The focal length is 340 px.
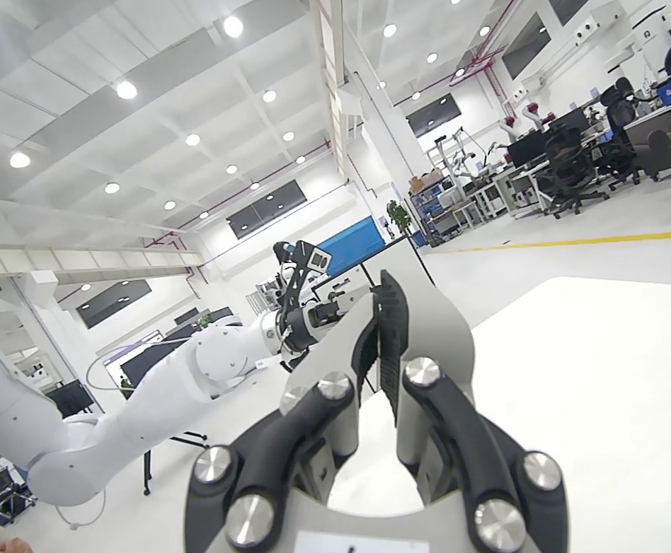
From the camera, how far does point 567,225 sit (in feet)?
11.75

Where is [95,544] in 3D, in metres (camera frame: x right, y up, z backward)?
(-1.974, -2.192, -2.604)

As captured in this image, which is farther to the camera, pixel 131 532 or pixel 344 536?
pixel 131 532

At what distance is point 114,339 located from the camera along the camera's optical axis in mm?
6049

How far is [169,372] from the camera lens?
1.592 ft

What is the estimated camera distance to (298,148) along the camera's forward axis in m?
6.67

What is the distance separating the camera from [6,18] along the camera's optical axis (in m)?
2.60

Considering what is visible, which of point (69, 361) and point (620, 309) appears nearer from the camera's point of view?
point (620, 309)

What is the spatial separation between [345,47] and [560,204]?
11.559ft

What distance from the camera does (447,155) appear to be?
20.840ft

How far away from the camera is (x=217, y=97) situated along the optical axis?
4.64 m

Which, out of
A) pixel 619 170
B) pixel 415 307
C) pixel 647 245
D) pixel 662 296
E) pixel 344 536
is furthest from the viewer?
pixel 619 170

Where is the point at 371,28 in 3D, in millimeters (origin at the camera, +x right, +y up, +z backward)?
(501, 3423, -4716)

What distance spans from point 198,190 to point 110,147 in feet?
6.67

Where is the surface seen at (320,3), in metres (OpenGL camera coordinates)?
(-0.158, 2.948, -3.708)

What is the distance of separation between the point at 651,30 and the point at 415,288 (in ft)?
16.17

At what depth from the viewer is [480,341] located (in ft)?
1.99

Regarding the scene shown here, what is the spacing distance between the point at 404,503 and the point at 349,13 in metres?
5.12

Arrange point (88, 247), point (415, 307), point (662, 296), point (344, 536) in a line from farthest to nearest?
point (88, 247), point (662, 296), point (415, 307), point (344, 536)

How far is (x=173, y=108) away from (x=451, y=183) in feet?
14.51

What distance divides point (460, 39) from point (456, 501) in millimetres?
7448

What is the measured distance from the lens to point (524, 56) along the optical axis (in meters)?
6.16

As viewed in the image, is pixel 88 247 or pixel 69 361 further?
pixel 88 247
